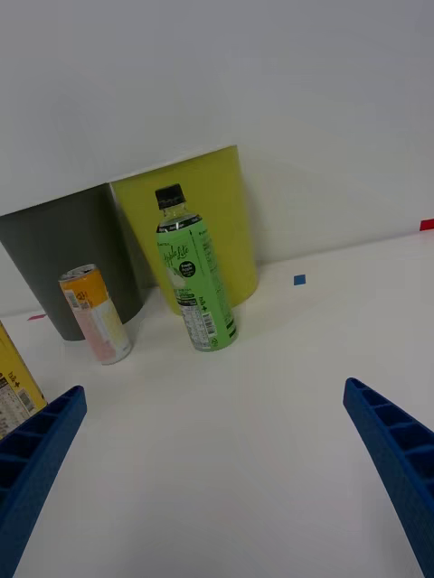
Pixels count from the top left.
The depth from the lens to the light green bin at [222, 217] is 498 millimeters.
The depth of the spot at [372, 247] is 626 millimeters.
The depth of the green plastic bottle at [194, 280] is 414 millimeters.
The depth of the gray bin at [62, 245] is 520 millimeters.
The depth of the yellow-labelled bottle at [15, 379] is 378 millimeters.
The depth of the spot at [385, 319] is 416 millimeters.
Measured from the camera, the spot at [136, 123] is 602 millimeters away.
